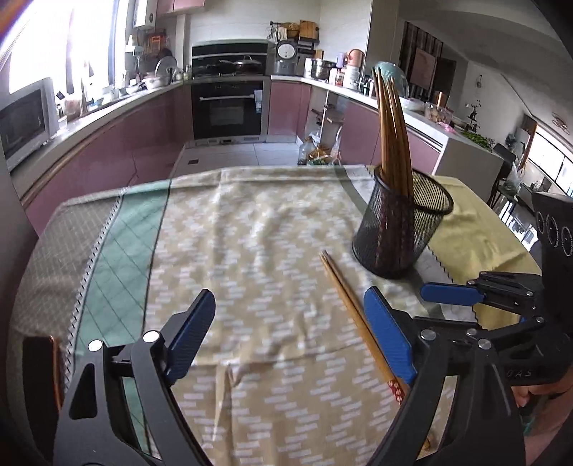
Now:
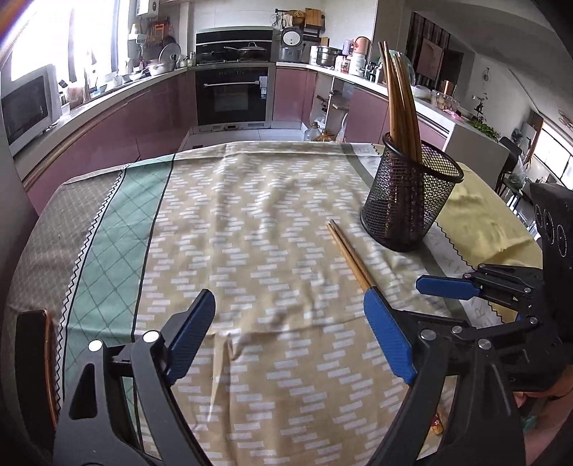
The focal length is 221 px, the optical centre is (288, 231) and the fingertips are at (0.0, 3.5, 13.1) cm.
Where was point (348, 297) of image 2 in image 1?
[339, 327]
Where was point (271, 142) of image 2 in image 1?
[266, 169]
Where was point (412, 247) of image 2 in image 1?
[402, 275]
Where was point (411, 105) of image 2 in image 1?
[403, 133]
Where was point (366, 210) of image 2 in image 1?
[358, 239]
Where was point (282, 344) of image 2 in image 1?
[278, 372]
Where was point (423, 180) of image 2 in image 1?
[413, 211]
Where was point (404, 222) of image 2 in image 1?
[394, 253]
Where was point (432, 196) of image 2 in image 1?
[422, 225]
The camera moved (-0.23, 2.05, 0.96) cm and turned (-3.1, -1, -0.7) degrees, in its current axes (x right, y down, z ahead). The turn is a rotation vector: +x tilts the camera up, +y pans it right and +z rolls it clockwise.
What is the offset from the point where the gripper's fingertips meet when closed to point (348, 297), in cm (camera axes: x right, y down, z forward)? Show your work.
Same point in image 1: (339, 327)
Lens distortion: too large to triangulate
Estimated depth ≈ 16.9 cm
Right of the camera ≈ 4.9 cm
Down from the camera ≈ 5.3 cm
From the fingertips = (right, down, depth) − fingertips = (4.9, 5.3, 16.9) − (0.0, 3.5, 13.1) = (4.9, 1.8, 3.8) cm
Between the fingers? no
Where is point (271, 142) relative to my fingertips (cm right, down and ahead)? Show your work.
Same point in image 1: (266, 169)
Lens distortion: too large to triangulate
Estimated depth ≈ 32.8 cm
Right of the camera ≈ -2.6 cm
Down from the camera ≈ -14.0 cm
From the fingertips = (right, down, depth) − fingertips = (-2.6, -14.0, 32.8) − (0.0, 3.5, 13.1) = (-2.6, -17.5, 19.7) cm
Between the fingers? no
